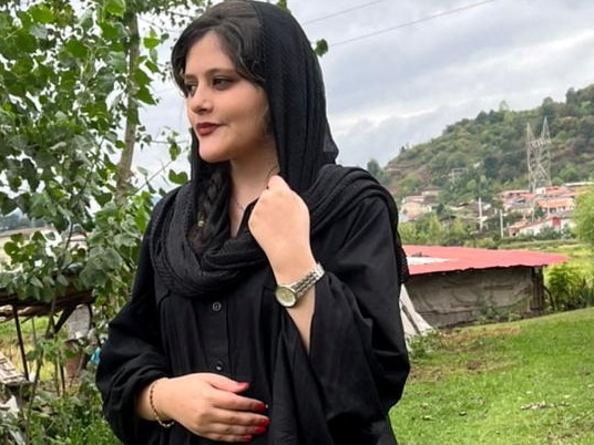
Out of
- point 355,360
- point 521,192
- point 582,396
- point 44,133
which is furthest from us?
point 521,192

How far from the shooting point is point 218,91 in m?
1.45

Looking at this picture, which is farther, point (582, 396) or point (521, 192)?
point (521, 192)

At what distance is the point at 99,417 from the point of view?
5.94 m

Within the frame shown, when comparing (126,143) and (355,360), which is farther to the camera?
(126,143)

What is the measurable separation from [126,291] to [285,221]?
4.05 meters

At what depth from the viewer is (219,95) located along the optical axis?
1440mm

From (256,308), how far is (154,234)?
0.31 m

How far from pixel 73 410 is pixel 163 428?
4603 mm

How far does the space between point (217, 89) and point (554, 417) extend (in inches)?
248

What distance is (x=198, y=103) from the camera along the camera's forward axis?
1.46m

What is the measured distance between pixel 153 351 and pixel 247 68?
0.50 m

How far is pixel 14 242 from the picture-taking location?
4754mm

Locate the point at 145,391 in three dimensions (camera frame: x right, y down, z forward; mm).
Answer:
(-244, 273, 1491)

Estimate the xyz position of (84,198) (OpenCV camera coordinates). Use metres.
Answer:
(-1.08, -0.12, 4.71)

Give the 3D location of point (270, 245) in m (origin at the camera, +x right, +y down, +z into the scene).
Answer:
(-0.04, 0.03, 1.32)

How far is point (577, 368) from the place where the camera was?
1034 centimetres

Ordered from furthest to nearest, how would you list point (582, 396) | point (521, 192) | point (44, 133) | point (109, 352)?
point (521, 192)
point (582, 396)
point (44, 133)
point (109, 352)

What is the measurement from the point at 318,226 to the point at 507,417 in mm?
6761

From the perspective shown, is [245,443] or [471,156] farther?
[471,156]

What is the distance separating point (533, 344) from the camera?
14158 mm

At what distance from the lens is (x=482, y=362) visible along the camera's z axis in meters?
12.9

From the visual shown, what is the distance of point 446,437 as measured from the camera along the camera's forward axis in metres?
7.67
